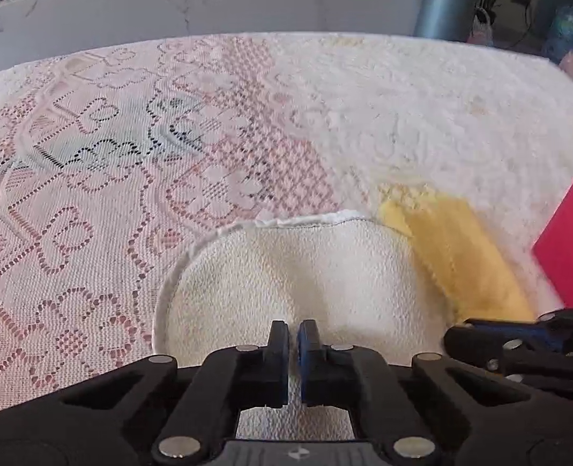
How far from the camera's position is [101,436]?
58 millimetres

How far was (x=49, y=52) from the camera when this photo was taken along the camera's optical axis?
1312mm

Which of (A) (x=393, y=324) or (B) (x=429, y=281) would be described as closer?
(A) (x=393, y=324)

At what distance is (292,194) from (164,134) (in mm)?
117

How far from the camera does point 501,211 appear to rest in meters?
0.262

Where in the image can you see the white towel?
(297, 274)

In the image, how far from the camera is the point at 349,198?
256mm

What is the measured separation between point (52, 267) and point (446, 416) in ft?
0.691

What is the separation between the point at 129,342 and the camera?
17.6 cm

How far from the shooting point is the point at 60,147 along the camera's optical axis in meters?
0.276

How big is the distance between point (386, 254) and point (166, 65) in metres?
0.315

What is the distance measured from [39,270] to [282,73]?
0.285 meters

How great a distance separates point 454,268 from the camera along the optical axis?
0.209m

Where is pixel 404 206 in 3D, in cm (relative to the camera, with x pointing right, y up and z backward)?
(7.6, 1.7, -25.0)

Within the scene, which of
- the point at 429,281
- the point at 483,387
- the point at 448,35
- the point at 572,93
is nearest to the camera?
the point at 483,387

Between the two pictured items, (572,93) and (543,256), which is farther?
(572,93)

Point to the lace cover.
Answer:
(93, 209)

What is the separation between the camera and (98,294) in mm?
189

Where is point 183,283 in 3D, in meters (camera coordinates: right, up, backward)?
(-0.050, -0.024, -0.187)
